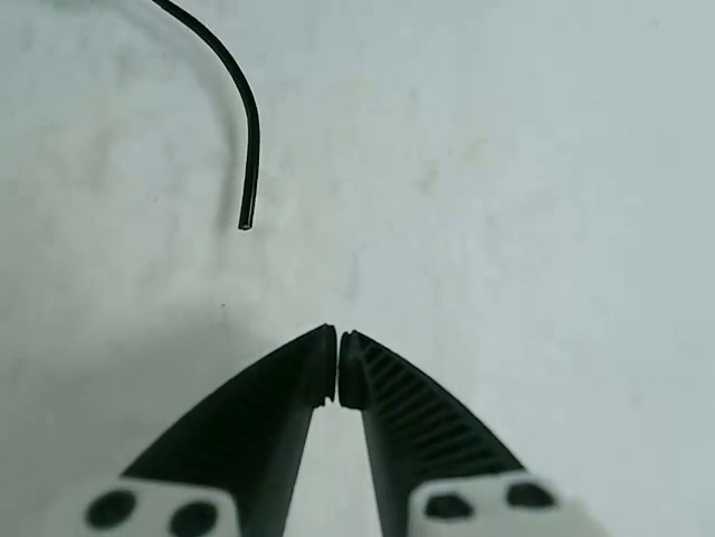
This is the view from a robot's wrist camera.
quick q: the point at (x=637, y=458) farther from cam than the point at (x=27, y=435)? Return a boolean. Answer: True
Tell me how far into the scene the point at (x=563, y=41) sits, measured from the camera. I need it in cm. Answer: Around 25.1 centimeters.
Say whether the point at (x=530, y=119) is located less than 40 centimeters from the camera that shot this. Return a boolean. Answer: True
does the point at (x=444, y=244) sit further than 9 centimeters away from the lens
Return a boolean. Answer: True
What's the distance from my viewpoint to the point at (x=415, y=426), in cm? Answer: Depth: 9.7 centimeters.
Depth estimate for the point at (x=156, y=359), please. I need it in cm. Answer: 17.2 centimeters from the camera.
